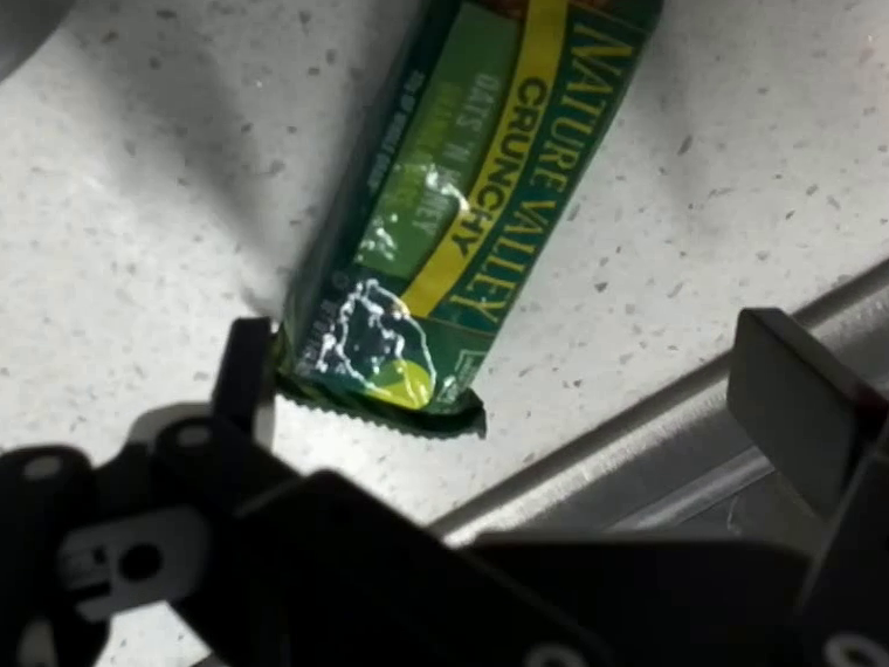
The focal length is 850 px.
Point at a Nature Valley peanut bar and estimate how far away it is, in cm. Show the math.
Pixel: (503, 91)
Endpoints: (383, 92), (588, 160)
Size in the image = sqrt((588 - 383)**2 + (160 - 92)**2) = 216 px
Actual size ~ 4.2 cm
Distance = focal length * actual size / size in the image = 850 * 4.2 / 216 = 16.5 cm
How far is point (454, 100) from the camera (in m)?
0.154
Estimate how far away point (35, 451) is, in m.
0.109
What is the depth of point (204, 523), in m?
0.103
